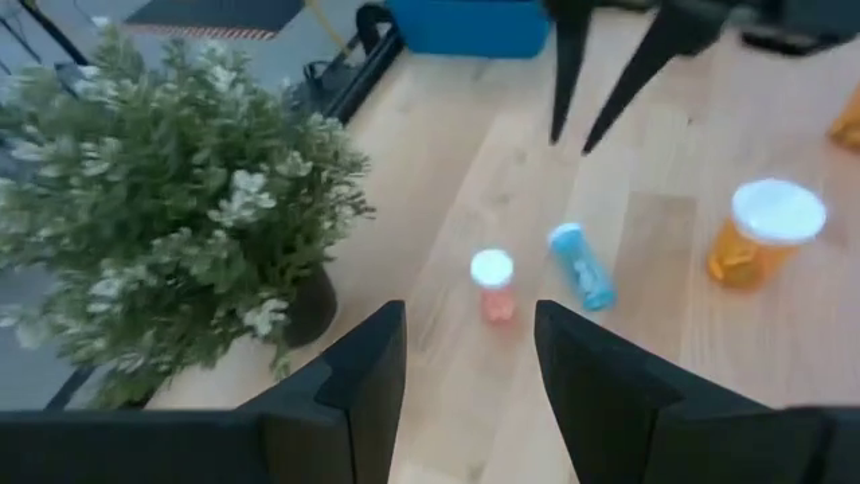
Question: If we want the light blue bottle at <586, 274> and the orange bottle at <774, 222> less likely to touch, which way should the light blue bottle at <586, 274> be nudged sideways in the picture, right or left?
Answer: left

Question: Poking the light blue bottle at <586, 274> so it drifts toward the orange bottle at <774, 222>: left or right side, as the camera sees it?
Answer: left

